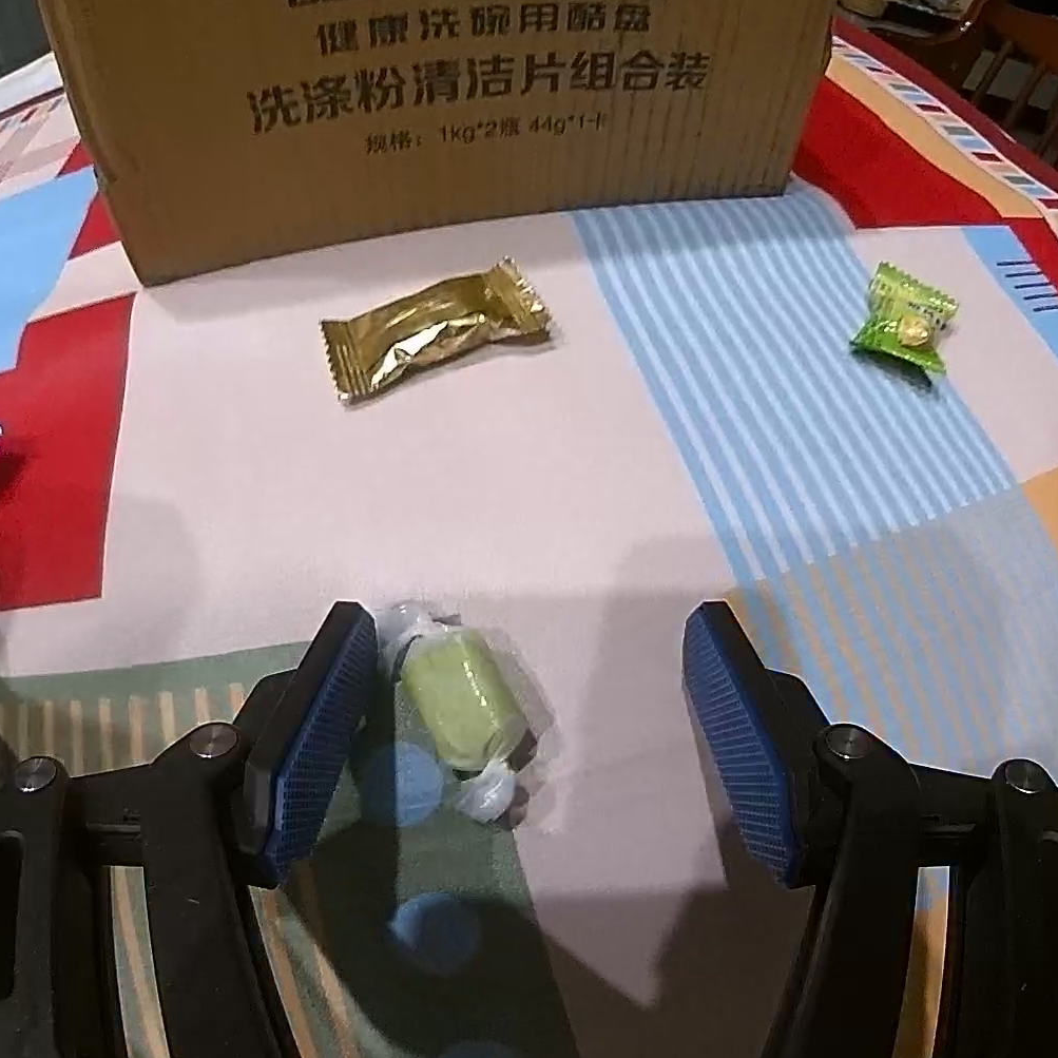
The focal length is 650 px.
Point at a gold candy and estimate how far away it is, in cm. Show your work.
Location: (458, 314)
Opposite edges: (329, 363), (536, 295)
Apparent size = sqrt((536 - 329)**2 + (363 - 295)**2) = 218 px
True size ~ 5.9 cm
Depth = focal length * true size / apparent size = 650 * 5.9 / 218 = 17.6 cm
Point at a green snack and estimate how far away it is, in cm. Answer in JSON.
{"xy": [909, 319], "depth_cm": 17.0}
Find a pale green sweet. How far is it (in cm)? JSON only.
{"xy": [458, 690], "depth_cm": 11.1}
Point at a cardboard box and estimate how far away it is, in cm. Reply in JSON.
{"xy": [347, 0], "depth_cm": 13.2}
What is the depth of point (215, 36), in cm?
12.9
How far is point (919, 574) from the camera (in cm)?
13.6
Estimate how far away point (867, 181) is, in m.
0.24
